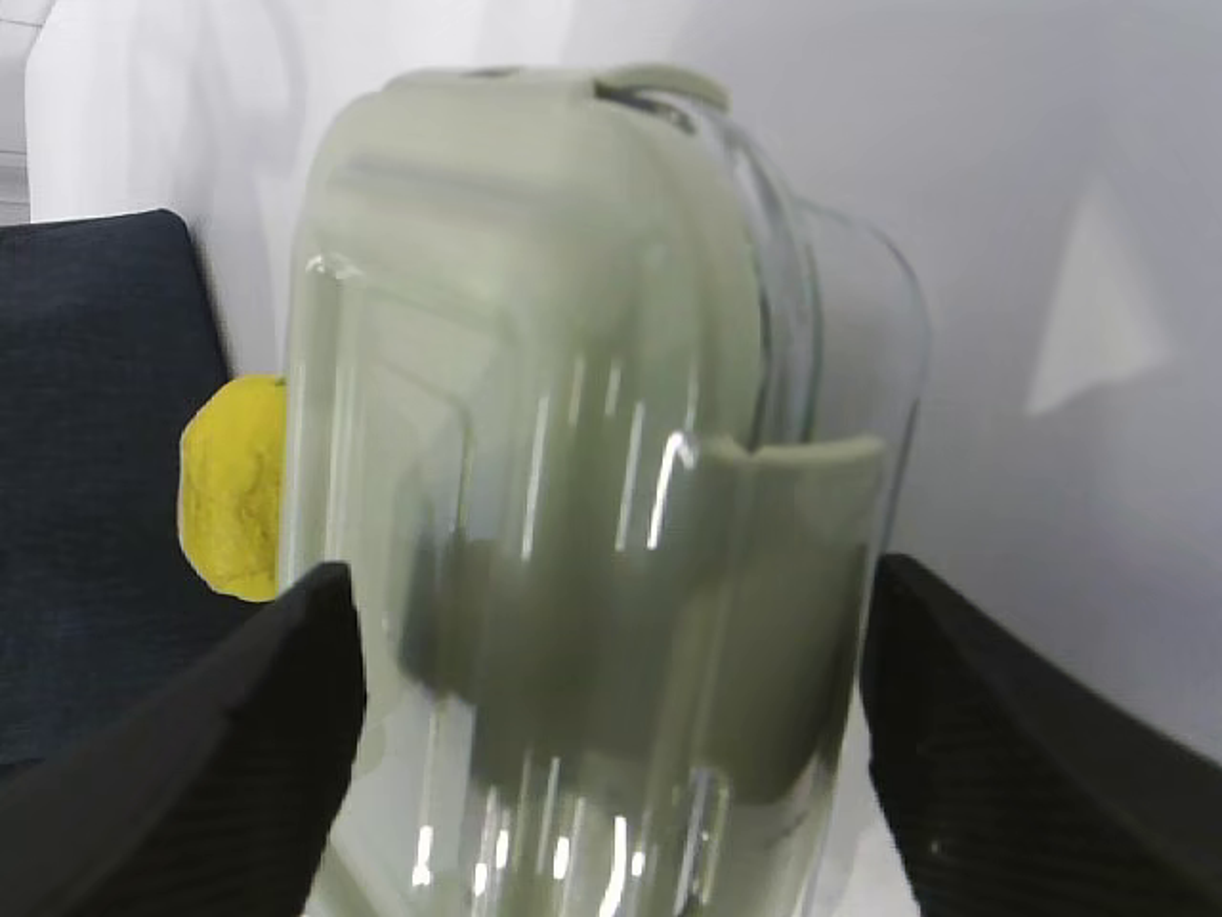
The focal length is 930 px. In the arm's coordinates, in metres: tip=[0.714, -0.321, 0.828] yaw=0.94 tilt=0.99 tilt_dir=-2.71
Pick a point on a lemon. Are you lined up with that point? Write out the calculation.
Lemon: pixel (235, 488)
Spot straight below the gripper: (606, 620)
Error right in the picture ≈ -0.177 m
Error up in the picture ≈ 0.006 m
Picture right, in the arm's axes = (cos(yaw), sin(yaw)) = (cos(0.94), sin(0.94)) = (0.590, 0.808)
Picture up, in the arm's axes = (-sin(yaw), cos(yaw)) = (-0.808, 0.590)
Move = error right × picture right + error up × picture up = -0.177 × (0.590, 0.808) + 0.006 × (-0.808, 0.590) = (-0.109, -0.139) m
Goal = tip + move = (0.714, -0.321) + (-0.109, -0.139) = (0.605, -0.460) m
Distance to move = √((-0.109)² + (-0.139)²) = 0.177 m
Lined up (within 0.02 m)? 0.177 ≥ 0.02, so no
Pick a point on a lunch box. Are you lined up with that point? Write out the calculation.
Lunch box: pixel (575, 480)
Spot straight below the gripper: (606, 620)
Error right in the picture ≈ 0.016 m (measured in the arm's xy plane; from this camera angle, the point appears left of the landing spot)
Error up in the picture ≈ 0.020 m
Picture right, in the arm's axes = (cos(yaw), sin(yaw)) = (cos(0.94), sin(0.94)) = (0.590, 0.808)
Picture up, in the arm's axes = (-sin(yaw), cos(yaw)) = (-0.808, 0.590)
Move = error right × picture right + error up × picture up = 0.016 × (0.590, 0.808) + 0.020 × (-0.808, 0.590) = (-0.007, 0.025) m
Goal = tip + move = (0.714, -0.321) + (-0.007, 0.025) = (0.707, -0.296) m
Distance to move = √((-0.007)² + 0.025²) = 0.026 m
Lined up (within 0.02 m)? 0.026 ≥ 0.02, so no
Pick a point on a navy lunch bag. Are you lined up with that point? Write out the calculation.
Navy lunch bag: pixel (96, 480)
Spot straight below the gripper: (606, 620)
Error right in the picture ≈ -0.254 m
Error up in the picture ≈ 0.005 m
Picture right, in the arm's axes = (cos(yaw), sin(yaw)) = (cos(0.94), sin(0.94)) = (0.590, 0.808)
Picture up, in the arm's axes = (-sin(yaw), cos(yaw)) = (-0.808, 0.590)
Move = error right × picture right + error up × picture up = -0.254 × (0.590, 0.808) + 0.005 × (-0.808, 0.590) = (-0.154, -0.202) m
Goal = tip + move = (0.714, -0.321) + (-0.154, -0.202) = (0.560, -0.523) m
Distance to move = √((-0.154)² + (-0.202)²) = 0.254 m
Lined up (within 0.02 m)? 0.254 ≥ 0.02, so no
